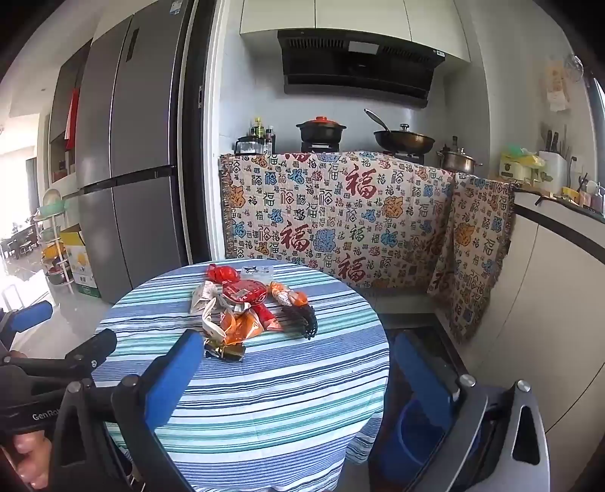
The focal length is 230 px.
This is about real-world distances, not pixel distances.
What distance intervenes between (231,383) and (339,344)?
0.21 metres

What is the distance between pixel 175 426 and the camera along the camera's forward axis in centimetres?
23.4

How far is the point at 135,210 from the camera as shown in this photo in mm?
879

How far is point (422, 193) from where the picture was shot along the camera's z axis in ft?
2.67

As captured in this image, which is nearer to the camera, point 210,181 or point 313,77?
point 210,181

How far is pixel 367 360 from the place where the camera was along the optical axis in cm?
38.4

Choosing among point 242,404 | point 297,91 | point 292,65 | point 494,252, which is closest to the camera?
point 242,404

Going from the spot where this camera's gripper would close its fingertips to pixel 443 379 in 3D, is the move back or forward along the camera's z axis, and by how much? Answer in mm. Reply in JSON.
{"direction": "back", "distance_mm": 62}

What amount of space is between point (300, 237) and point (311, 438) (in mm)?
764

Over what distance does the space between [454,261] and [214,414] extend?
95.2 cm

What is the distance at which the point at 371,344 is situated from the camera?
421 millimetres

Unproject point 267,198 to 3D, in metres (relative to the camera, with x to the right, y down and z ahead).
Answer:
(-0.120, -0.242, 0.879)

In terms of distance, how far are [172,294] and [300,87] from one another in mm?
1283

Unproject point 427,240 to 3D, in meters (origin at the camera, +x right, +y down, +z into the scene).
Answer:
(0.557, -0.089, 0.889)

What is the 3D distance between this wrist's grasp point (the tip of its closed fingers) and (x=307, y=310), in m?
0.35

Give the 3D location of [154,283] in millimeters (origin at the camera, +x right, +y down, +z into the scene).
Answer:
(-426, 66, 599)

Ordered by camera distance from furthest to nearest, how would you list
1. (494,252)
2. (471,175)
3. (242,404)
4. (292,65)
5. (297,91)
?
1. (297,91)
2. (292,65)
3. (471,175)
4. (494,252)
5. (242,404)

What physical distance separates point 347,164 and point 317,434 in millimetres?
820

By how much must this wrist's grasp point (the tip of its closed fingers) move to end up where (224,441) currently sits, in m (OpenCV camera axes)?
(-0.099, 0.203, 0.100)

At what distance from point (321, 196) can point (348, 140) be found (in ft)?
2.02

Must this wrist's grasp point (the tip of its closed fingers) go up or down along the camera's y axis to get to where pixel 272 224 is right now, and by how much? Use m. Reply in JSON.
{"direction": "up", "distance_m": 0.181}

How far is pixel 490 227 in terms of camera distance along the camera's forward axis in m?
0.60

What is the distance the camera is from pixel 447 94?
95.0cm

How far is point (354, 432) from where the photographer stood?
25.1cm

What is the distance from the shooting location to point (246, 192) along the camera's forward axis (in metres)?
0.87

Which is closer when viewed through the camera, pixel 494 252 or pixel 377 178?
pixel 494 252
